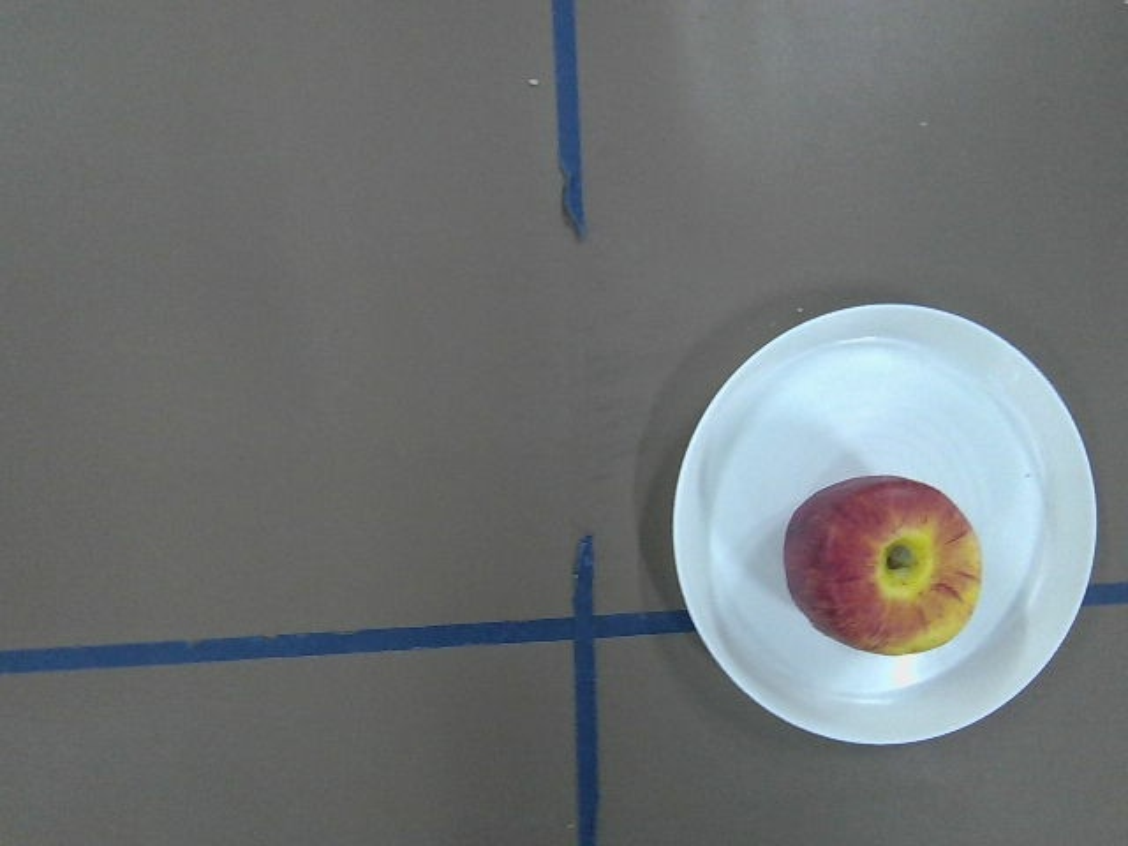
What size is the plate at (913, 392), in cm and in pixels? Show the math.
Actual size ≈ 18.7 cm
Opposite edges: (884, 305), (884, 742)
Size in the image = 742 - 305 = 437 px
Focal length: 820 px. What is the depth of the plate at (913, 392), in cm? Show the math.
Depth = focal length × actual size / size in the image = 820 × 18.7 / 437 = 35.1 cm
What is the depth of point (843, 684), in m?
0.35
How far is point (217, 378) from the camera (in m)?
0.35
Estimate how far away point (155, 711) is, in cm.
34.5
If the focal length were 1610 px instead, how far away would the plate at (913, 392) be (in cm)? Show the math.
Depth = focal length × actual size / size in the image = 1610 × 18.7 / 437 = 68.9 cm
